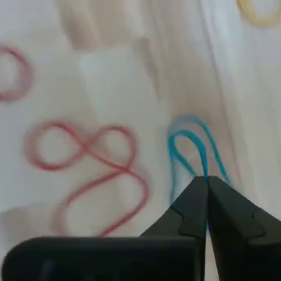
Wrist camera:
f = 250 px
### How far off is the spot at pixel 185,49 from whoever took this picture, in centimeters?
The spot at pixel 185,49 sits about 15.4 centimeters away.

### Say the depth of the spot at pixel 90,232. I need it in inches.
Approximately 7.4 inches.

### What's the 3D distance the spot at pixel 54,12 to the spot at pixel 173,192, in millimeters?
Straight line: 134 millimeters.

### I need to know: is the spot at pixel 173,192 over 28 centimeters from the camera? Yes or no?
No

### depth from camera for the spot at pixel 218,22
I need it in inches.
Its depth is about 5.9 inches.

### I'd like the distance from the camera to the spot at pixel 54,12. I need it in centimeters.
Roughly 15.5 centimeters from the viewpoint.

